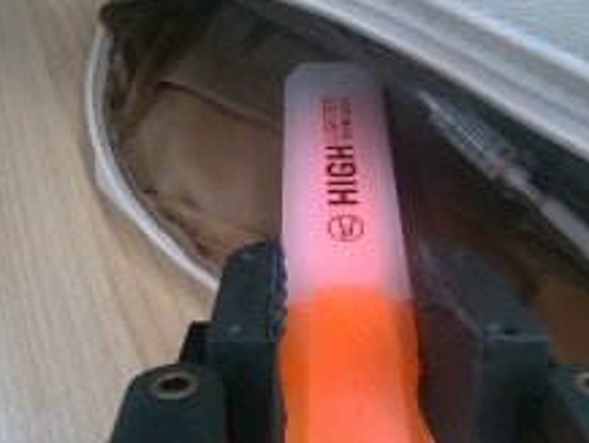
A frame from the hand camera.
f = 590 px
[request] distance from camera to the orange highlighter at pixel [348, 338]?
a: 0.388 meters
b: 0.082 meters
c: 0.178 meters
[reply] b
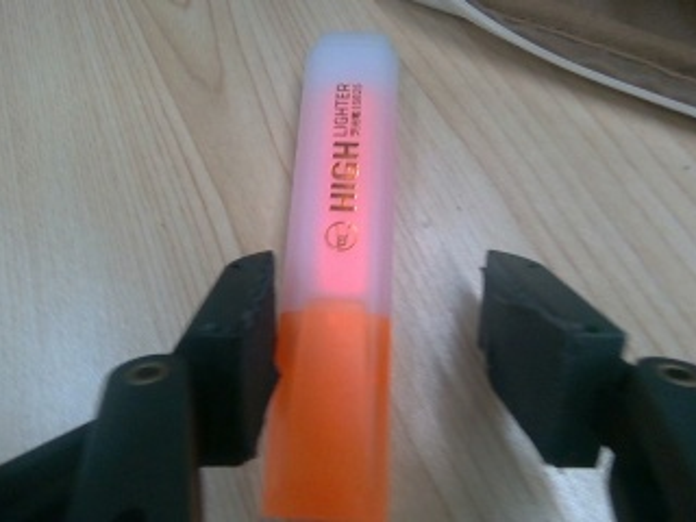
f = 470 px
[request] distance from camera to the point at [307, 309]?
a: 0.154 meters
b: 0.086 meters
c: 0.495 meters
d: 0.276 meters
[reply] b
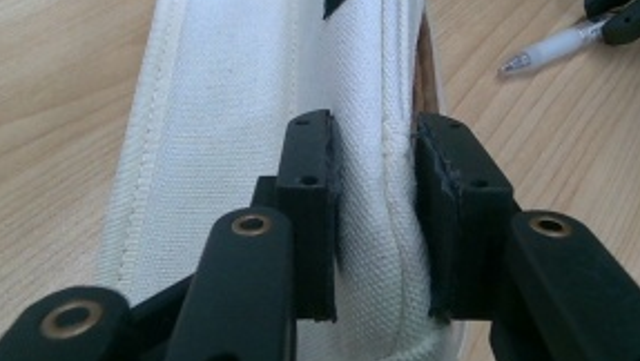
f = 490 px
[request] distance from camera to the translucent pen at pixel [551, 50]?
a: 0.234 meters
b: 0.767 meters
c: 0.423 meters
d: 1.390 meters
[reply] a
